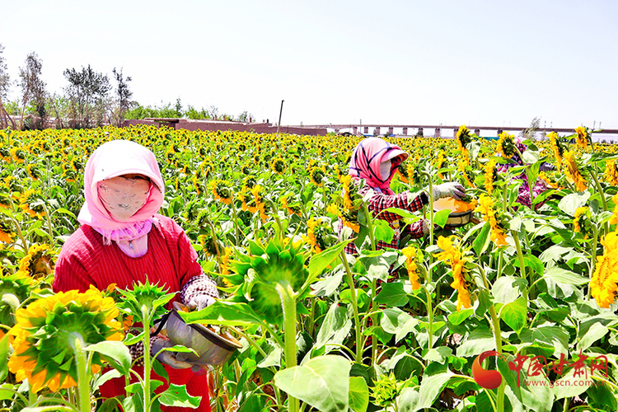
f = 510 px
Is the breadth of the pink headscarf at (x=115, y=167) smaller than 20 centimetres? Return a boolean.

false

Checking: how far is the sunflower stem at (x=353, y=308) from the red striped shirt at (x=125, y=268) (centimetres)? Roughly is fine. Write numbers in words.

eighty-three centimetres

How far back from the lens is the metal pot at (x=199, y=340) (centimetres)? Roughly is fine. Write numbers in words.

one hundred forty-two centimetres

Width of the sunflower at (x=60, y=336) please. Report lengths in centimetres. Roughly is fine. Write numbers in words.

twenty-three centimetres

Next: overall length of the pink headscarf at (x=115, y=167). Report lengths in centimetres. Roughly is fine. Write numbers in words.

forty centimetres

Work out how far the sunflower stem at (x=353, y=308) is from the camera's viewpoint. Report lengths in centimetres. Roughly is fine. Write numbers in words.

one hundred sixty-three centimetres

